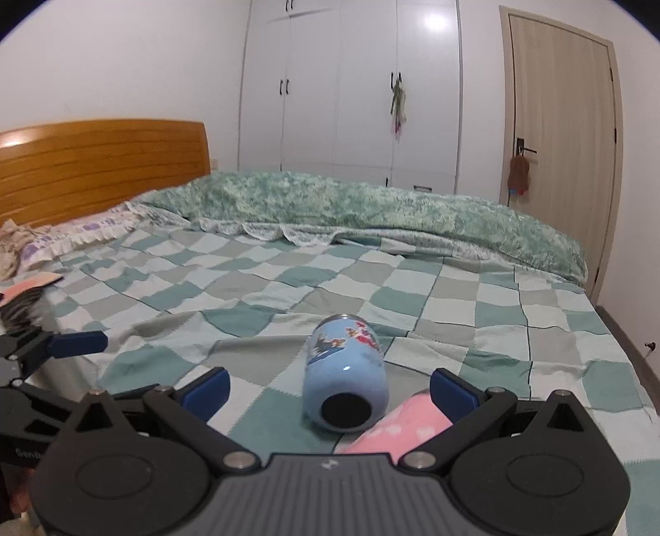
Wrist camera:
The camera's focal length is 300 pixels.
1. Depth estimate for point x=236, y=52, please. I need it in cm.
Looks like 181.0 cm.
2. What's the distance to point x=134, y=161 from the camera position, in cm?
132.5 cm, roughly.
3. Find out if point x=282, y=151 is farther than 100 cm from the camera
yes
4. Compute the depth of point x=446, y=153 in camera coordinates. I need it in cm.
The camera is 169.6 cm from point x=446, y=153.
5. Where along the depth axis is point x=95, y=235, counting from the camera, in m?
Depth: 0.870 m.
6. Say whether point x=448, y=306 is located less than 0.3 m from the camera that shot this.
no
